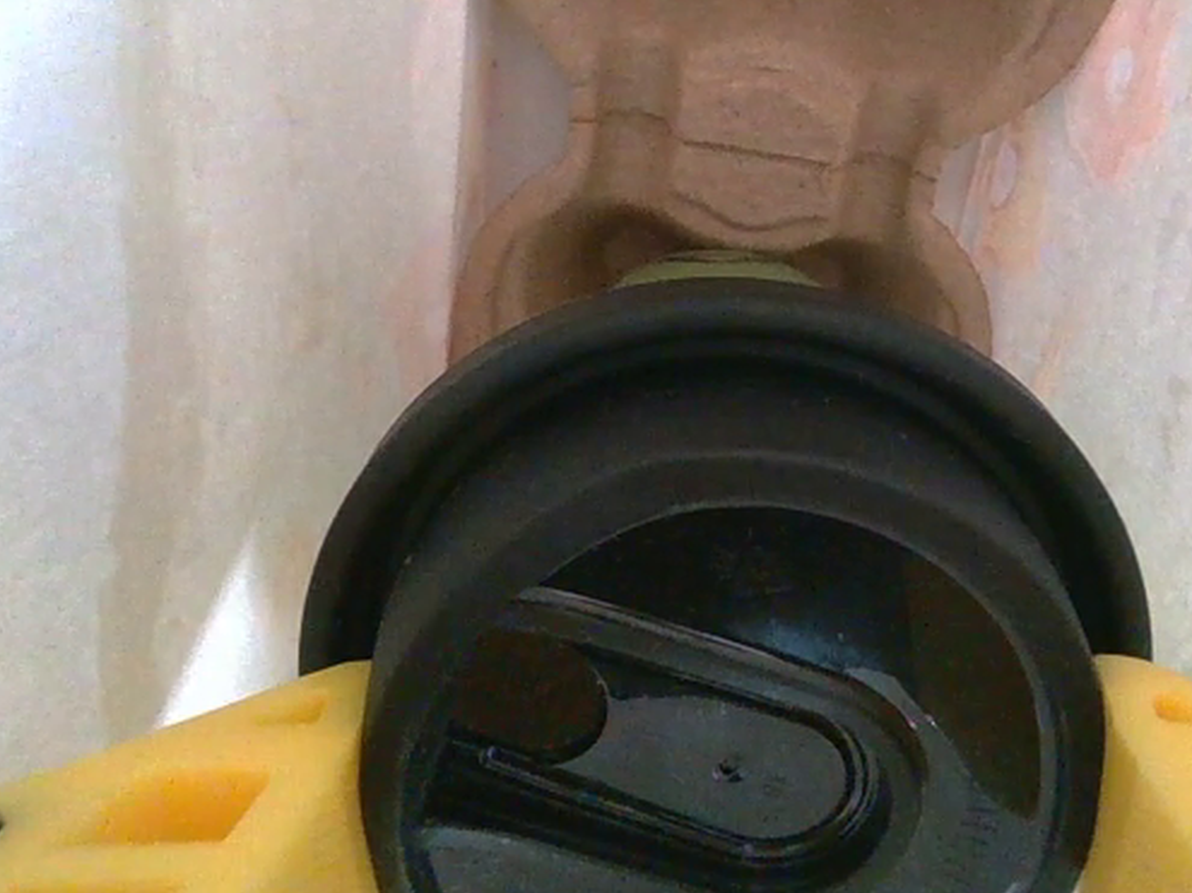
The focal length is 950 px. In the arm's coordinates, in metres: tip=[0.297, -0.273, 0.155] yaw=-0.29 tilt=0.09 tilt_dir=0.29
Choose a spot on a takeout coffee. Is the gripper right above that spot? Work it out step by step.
Takeout coffee: pixel (728, 629)
Spot straight below the gripper: (732, 716)
Gap right in the image ≈ -0.001 m
Gap up in the image ≈ 0.016 m
Image right, in the arm's axes = (cos(yaw), sin(yaw)) = (cos(-0.29), sin(-0.29)) = (0.958, -0.286)
Image up, in the arm's axes = (-sin(yaw), cos(yaw)) = (0.286, 0.958)
Move = gap right × image right + gap up × image up = -0.001 × (0.958, -0.286) + 0.016 × (0.286, 0.958) = (0.004, 0.016) m
Goal = tip + move = (0.297, -0.273) + (0.004, 0.016) = (0.301, -0.257) m
Distance to move = √(0.004² + 0.016²) = 0.016 m
Lined up (within 0.02 m)? 0.016 < 0.02, so yes
